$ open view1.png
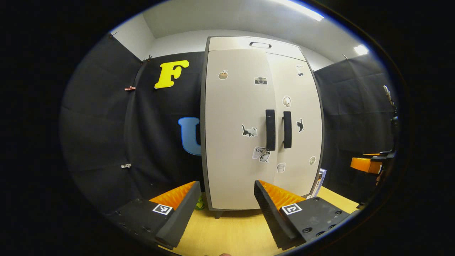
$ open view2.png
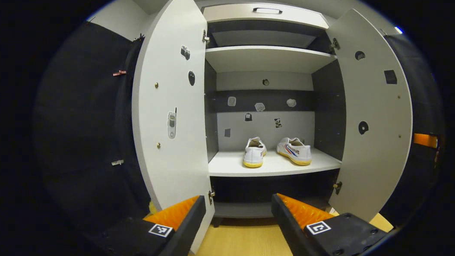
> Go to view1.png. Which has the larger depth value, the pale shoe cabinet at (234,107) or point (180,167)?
point (180,167)
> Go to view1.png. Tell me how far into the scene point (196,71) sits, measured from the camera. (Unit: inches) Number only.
31.0
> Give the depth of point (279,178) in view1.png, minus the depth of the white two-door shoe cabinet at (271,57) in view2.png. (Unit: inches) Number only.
-2.7
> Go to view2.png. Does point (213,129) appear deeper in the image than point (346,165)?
Yep.
